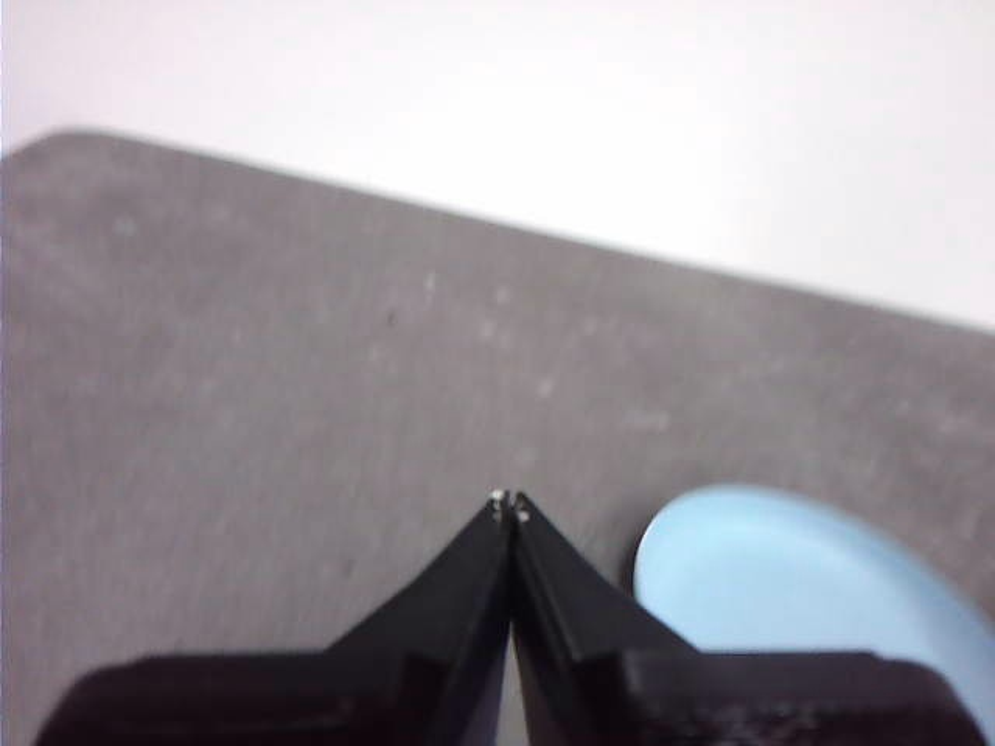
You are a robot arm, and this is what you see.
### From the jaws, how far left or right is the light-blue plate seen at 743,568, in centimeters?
right 12.8 cm

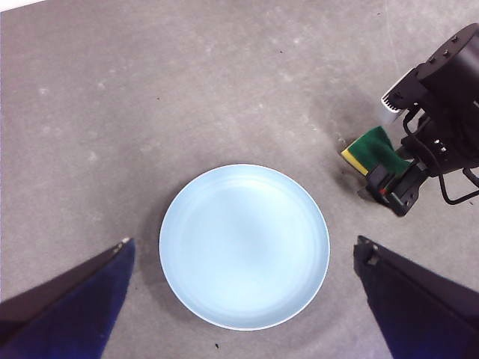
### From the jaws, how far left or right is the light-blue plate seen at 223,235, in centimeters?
left 2.7 cm

